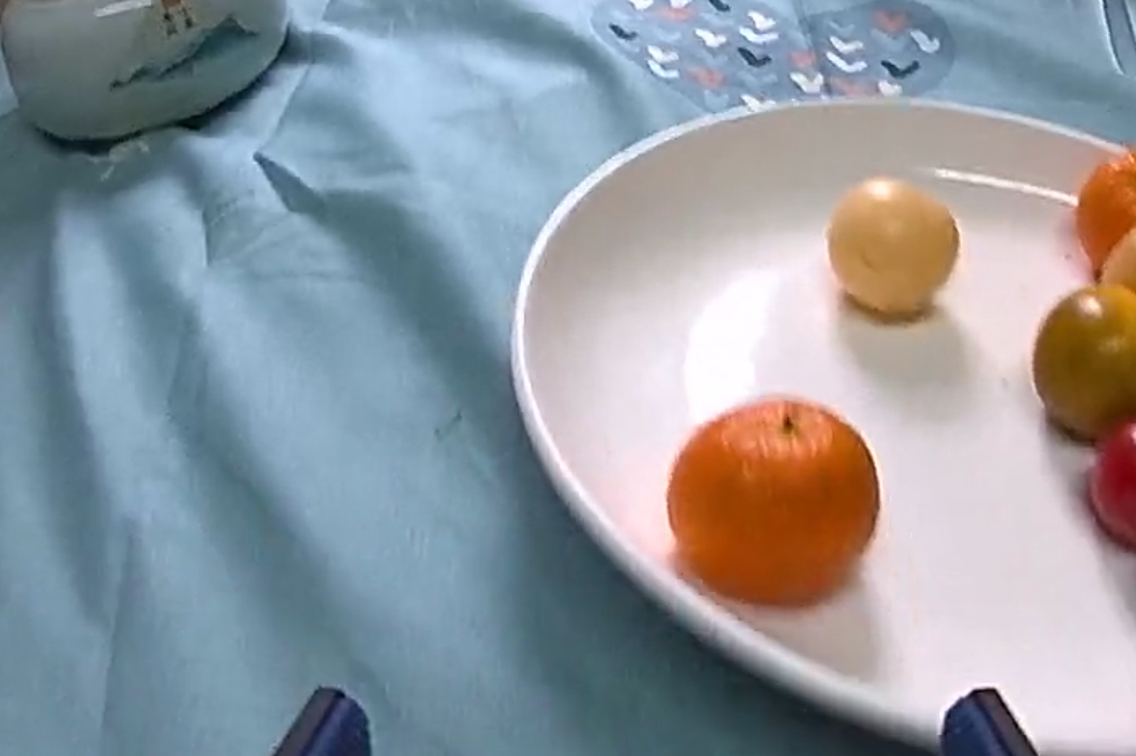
A person stands in front of the camera, facing it. Which of their hands, right or left, is nearer to the pale yellow fruit near (890,234)?
1: left 2: right
1
If this photo were cut into a left photo and a right photo, which one, left or right, would the orange near (773,490) mostly fit into?
1: left 2: right
2
